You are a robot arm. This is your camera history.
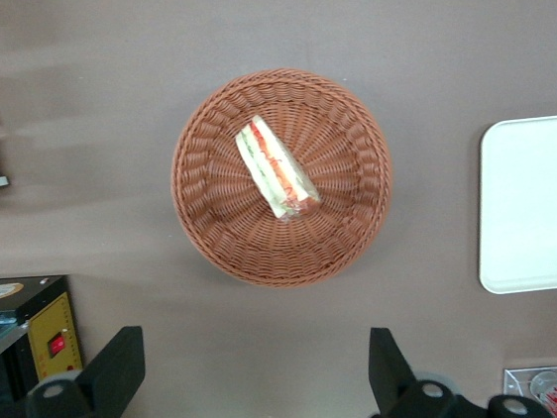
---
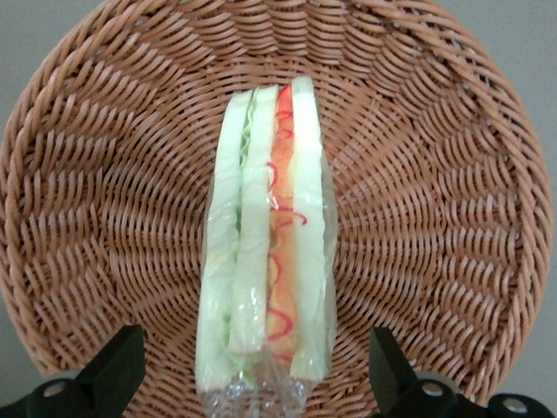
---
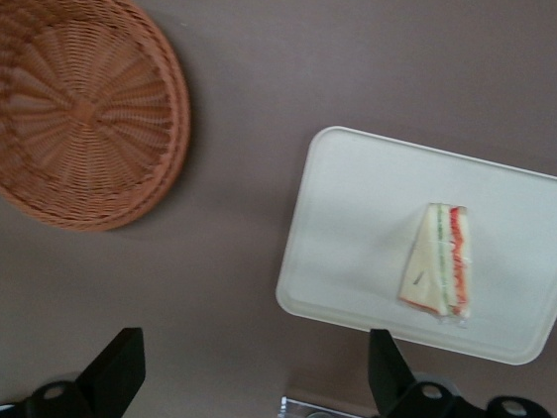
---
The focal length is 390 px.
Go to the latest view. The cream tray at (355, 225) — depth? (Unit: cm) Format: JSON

{"answer_cm": 51.1}

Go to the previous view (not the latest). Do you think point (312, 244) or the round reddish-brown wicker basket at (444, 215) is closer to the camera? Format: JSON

{"answer": "point (312, 244)"}

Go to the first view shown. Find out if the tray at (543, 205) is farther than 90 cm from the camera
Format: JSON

{"answer": false}

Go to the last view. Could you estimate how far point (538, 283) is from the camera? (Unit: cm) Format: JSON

{"answer_cm": 50.5}

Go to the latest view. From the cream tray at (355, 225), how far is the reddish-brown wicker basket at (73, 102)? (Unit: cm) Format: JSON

{"answer_cm": 39.7}

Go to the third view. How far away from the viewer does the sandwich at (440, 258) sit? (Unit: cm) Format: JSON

{"answer_cm": 48.4}

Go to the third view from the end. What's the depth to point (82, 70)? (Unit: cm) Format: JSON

{"answer_cm": 53.9}

